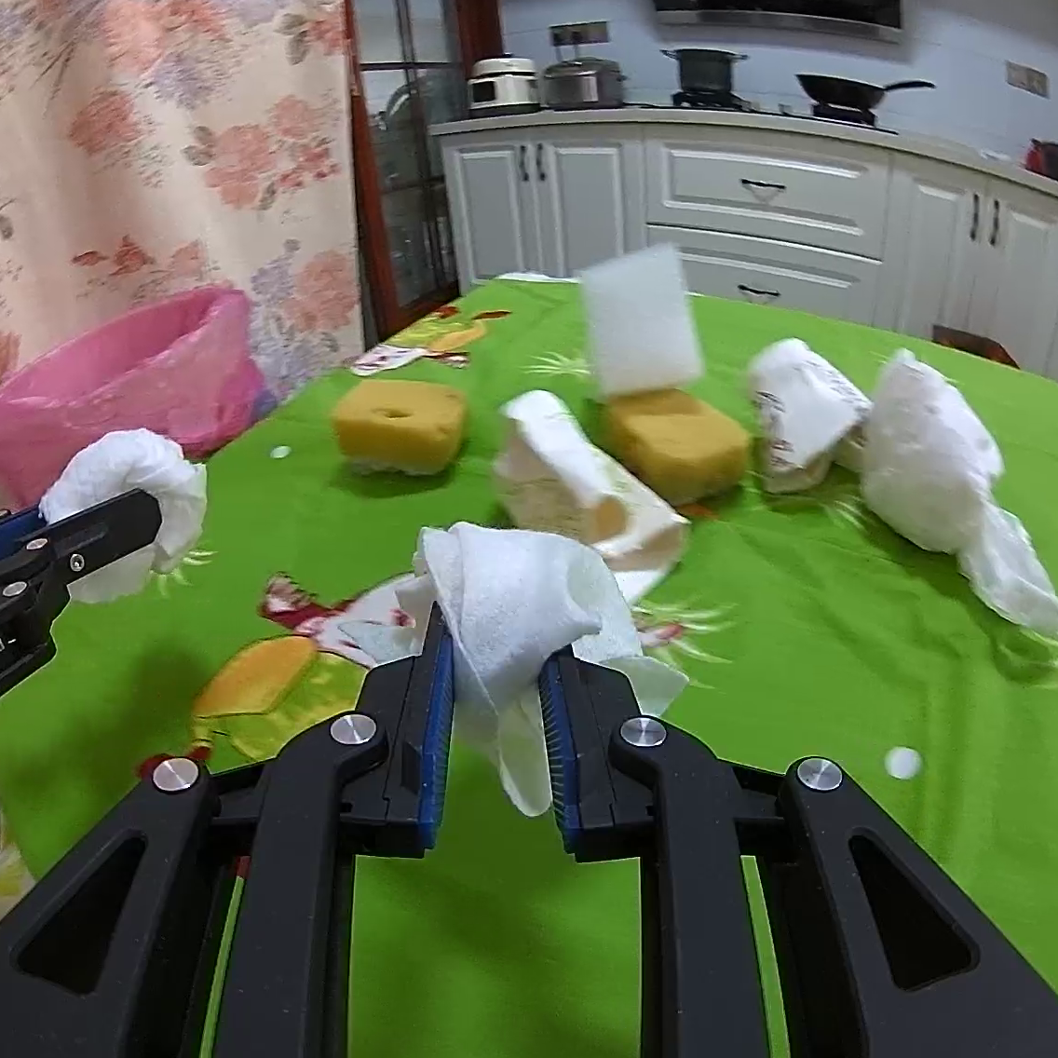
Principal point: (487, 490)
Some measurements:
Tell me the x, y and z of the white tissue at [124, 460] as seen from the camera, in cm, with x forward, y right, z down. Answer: (15.8, -11.8, -0.7)
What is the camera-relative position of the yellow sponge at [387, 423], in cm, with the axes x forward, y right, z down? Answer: (28.2, -5.2, -2.9)
